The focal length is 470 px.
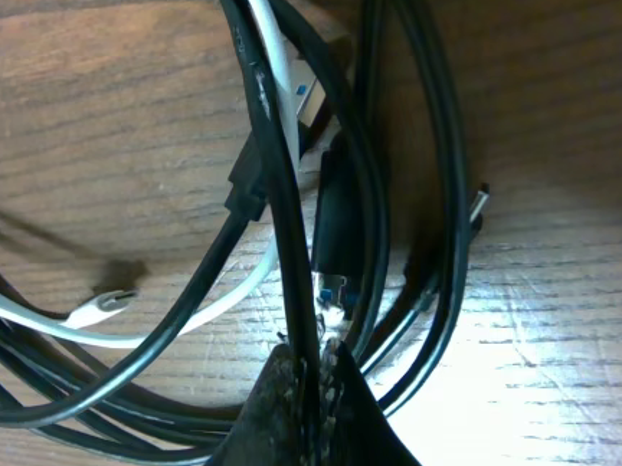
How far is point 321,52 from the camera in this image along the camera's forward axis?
96mm

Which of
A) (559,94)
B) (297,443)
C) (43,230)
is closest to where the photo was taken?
(297,443)

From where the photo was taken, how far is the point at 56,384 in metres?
0.15

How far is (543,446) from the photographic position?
0.377 feet

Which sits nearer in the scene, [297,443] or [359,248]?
[297,443]

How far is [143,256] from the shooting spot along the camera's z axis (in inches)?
5.14

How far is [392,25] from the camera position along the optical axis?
0.09 metres

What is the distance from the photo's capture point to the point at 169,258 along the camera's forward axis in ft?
0.42

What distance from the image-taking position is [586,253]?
0.322ft

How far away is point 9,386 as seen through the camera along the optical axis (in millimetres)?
164

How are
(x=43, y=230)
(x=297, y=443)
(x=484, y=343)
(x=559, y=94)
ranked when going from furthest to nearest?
(x=43, y=230) → (x=484, y=343) → (x=559, y=94) → (x=297, y=443)

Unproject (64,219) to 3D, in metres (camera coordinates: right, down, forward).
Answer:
(-0.072, -0.004, 0.134)

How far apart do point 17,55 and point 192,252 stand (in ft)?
0.23

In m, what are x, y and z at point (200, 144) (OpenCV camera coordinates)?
(-0.027, -0.022, 0.114)

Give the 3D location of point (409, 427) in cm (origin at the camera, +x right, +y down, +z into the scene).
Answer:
(2.6, 5.1, 12.4)

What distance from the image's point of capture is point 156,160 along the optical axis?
0.12 meters

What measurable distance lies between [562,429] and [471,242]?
51 mm

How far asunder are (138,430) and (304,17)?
0.13 m

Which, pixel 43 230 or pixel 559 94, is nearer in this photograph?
pixel 559 94

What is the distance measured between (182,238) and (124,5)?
0.193 feet

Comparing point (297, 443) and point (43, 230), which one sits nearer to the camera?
point (297, 443)

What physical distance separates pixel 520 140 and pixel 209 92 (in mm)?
70

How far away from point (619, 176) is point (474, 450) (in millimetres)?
75
